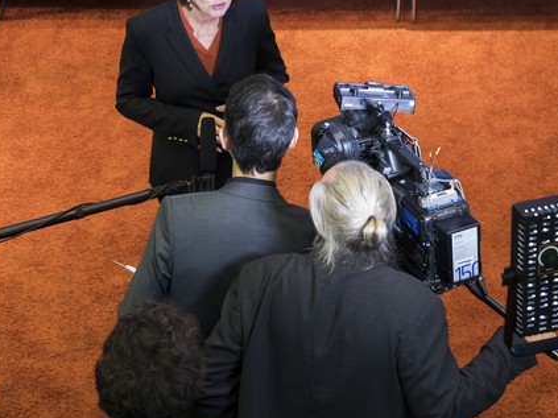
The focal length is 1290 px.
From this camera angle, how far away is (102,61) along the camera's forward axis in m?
6.11

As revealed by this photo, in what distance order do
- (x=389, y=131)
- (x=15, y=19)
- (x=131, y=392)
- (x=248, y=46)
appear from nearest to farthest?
(x=131, y=392) → (x=389, y=131) → (x=248, y=46) → (x=15, y=19)

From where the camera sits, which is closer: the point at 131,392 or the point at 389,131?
the point at 131,392

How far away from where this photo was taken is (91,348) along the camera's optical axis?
4586 mm

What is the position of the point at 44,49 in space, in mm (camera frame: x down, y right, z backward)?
(-776, -1140, -6187)

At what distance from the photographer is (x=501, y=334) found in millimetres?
2981

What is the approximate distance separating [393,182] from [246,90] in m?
0.44

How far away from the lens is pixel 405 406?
2.85m

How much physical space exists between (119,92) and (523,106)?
7.52 ft

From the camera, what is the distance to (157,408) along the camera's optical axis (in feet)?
7.83

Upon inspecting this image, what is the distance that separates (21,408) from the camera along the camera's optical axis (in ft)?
14.3

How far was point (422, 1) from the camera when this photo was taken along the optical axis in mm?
6564

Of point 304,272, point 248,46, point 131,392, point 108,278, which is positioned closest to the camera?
point 131,392

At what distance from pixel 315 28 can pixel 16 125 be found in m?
1.59

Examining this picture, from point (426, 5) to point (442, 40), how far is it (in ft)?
1.19

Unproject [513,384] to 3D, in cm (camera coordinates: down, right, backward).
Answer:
(60, 80, -449)

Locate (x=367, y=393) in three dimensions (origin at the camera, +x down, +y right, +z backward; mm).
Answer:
(401, 191, -2822)

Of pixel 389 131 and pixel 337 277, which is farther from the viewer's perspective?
pixel 389 131

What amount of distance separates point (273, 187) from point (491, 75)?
3091 mm

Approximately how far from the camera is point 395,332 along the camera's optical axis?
2.73m

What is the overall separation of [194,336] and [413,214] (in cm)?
75

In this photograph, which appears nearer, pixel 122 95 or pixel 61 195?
pixel 122 95

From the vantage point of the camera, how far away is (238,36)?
159 inches
